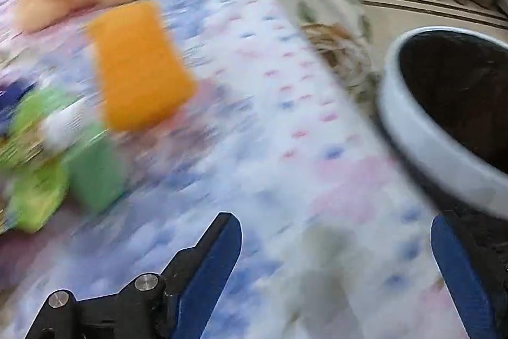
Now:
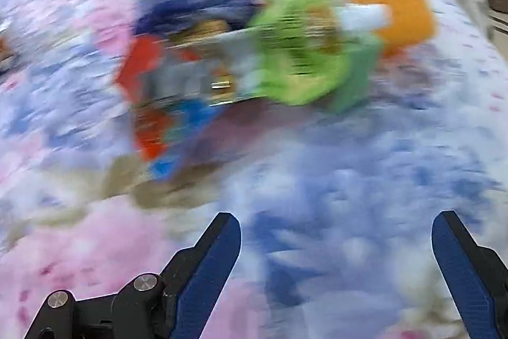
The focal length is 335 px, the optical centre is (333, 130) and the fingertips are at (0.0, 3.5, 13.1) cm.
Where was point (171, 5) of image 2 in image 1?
out of view
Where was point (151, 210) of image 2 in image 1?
out of view
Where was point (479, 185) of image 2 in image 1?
[247, 276]
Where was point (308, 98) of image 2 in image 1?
[46, 218]
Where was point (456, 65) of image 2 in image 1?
[247, 106]
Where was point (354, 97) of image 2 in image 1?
[112, 191]
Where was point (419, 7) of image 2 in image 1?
[166, 68]
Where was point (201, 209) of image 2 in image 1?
[8, 329]
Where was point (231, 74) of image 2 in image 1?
[0, 201]
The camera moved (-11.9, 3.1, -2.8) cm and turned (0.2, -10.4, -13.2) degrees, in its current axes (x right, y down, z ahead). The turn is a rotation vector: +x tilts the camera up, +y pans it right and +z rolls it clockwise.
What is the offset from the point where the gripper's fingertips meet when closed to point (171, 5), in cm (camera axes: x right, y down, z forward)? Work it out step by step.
Match in image 1: out of view, so can't triangulate
Depth by eye ≈ 18.7 cm
Right of the camera ≈ -10.5 cm
Down from the camera ≈ -8.1 cm
From the fingertips = (right, down, depth) - fingertips = (-10.5, -8.1, 18.7) - (0.0, 3.5, 13.1) = (-10.5, -11.6, 5.6) cm
Would closing now pinch that exact spot? no
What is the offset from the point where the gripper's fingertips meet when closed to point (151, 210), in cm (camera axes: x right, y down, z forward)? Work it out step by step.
Match in image 1: out of view, so can't triangulate
Depth by eye ≈ 14.5 cm
Right of the camera ≈ -9.0 cm
Down from the camera ≈ 3.9 cm
From the fingertips = (right, down, depth) - fingertips = (-9.0, 3.9, 14.5) - (0.0, 3.5, 13.1) = (-9.0, 0.4, 1.4) cm
Would closing now pinch that exact spot? no
